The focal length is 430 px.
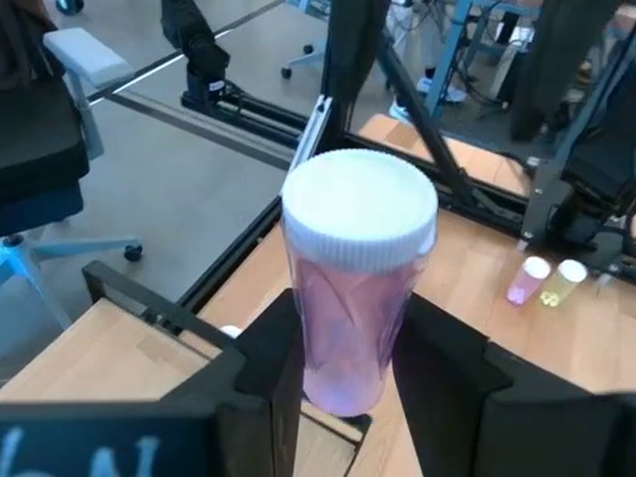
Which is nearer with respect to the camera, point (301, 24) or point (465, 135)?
point (465, 135)

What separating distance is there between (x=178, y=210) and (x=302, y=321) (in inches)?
67.75

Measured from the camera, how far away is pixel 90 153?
3.506ft

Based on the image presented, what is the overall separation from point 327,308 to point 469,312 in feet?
1.530

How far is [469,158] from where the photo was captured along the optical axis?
2.386ft

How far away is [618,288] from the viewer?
555 mm

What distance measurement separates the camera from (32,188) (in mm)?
933

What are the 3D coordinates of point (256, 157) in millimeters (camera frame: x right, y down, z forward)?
(-292, -386, 2007)

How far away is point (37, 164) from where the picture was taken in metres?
0.907

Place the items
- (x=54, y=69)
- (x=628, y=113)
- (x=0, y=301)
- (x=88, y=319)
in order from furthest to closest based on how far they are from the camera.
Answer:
(x=0, y=301), (x=54, y=69), (x=628, y=113), (x=88, y=319)

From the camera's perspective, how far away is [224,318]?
464 millimetres

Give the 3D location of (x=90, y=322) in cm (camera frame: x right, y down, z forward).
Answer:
(-15.3, 5.6, 28.1)

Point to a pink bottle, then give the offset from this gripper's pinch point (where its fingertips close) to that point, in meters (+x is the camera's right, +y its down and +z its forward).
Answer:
(358, 292), offset (-0.001, -0.008, -0.035)

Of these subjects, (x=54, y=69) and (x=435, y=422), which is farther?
(x=54, y=69)

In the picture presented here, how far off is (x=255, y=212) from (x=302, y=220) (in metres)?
1.703

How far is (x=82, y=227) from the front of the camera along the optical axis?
5.224 feet

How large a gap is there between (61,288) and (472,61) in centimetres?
270.0

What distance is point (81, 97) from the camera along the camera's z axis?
1.087 meters
